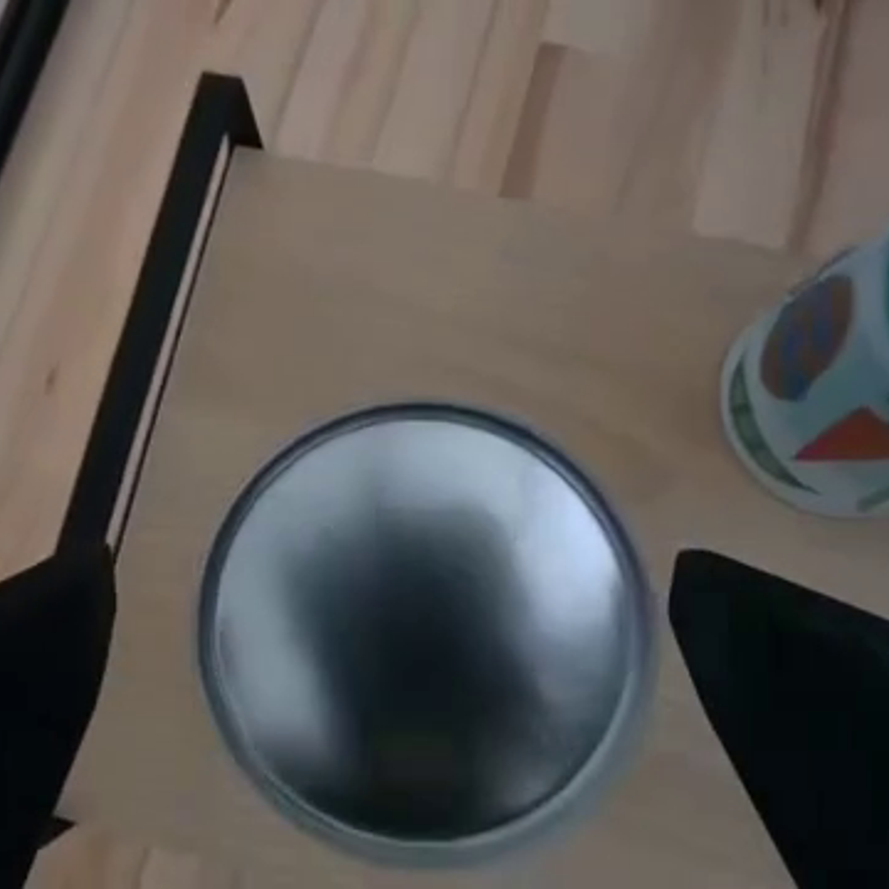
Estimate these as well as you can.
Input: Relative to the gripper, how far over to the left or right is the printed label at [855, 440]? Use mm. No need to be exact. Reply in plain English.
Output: The lateral offset of the printed label at [855, 440] from the gripper fingertips is 96 millimetres to the right.
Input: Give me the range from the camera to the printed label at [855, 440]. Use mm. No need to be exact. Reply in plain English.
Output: In camera coordinates, the printed label at [855, 440] has a depth of 163 millimetres.
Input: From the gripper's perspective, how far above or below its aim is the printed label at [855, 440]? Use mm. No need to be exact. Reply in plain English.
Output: The up/down move of the end effector in its own frame that lines it up with the printed label at [855, 440] is 2 millimetres up.
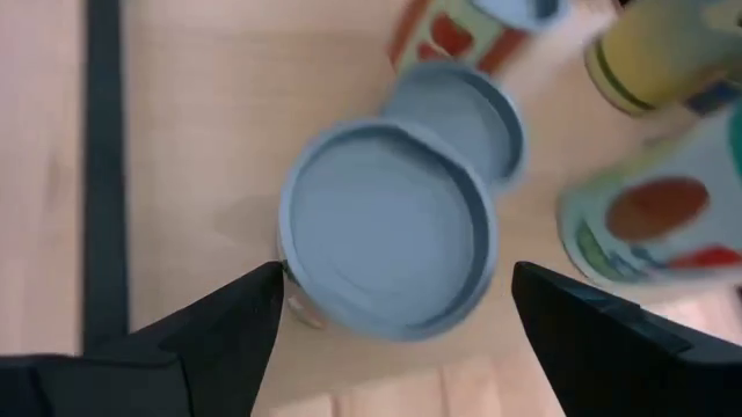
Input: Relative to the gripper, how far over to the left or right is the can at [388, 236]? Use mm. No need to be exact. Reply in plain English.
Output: The lateral offset of the can at [388, 236] from the gripper fingertips is 5 millimetres to the left.
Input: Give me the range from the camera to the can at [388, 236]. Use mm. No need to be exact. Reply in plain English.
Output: In camera coordinates, the can at [388, 236] has a depth of 105 millimetres.
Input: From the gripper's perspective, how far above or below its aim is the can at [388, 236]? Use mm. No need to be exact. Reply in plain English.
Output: The up/down move of the end effector in its own frame that lines it up with the can at [388, 236] is 12 millimetres up.
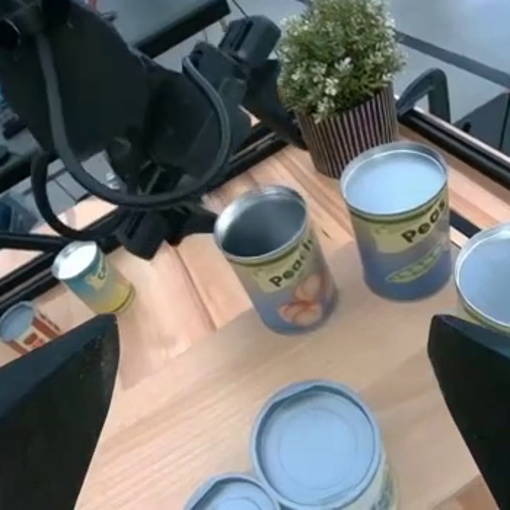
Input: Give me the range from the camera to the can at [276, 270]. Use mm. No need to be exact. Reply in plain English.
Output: In camera coordinates, the can at [276, 270] has a depth of 325 millimetres.
